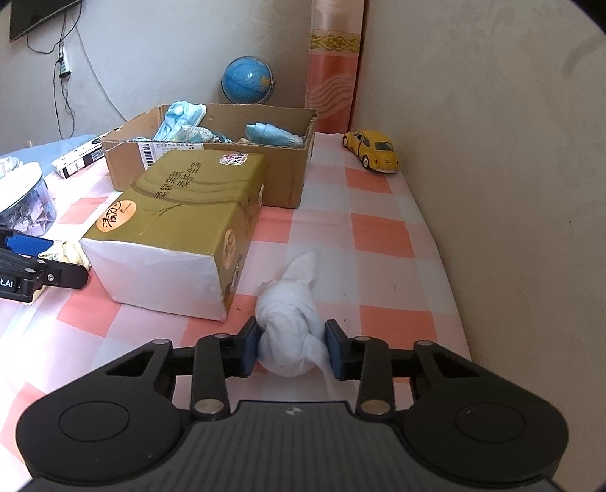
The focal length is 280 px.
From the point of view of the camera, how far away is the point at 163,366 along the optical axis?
7.3 cm

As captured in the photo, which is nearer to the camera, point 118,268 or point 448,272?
point 118,268

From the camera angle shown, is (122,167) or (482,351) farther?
(122,167)

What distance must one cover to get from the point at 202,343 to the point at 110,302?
0.444ft

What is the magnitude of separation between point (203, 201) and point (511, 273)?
0.664 feet

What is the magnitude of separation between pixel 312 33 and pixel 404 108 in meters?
0.514

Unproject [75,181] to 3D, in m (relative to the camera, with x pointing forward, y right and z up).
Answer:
(0.318, -0.327, 0.117)

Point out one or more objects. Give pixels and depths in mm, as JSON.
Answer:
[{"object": "glossy gold plastic-wrapped tissue pack", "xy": [189, 204], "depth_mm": 161}]

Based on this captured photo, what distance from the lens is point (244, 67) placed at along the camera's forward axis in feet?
2.847

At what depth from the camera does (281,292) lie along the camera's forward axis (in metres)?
0.134

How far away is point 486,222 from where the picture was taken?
0.174 m

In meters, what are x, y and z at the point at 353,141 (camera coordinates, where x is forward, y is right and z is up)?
(0.384, 0.089, 0.173)

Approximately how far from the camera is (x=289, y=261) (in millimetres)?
217

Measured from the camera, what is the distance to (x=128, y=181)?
0.270 metres

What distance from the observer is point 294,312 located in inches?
4.95

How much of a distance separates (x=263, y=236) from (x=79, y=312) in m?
0.165

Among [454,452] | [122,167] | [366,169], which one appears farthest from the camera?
[366,169]

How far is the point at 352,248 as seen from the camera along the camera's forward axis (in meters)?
0.233
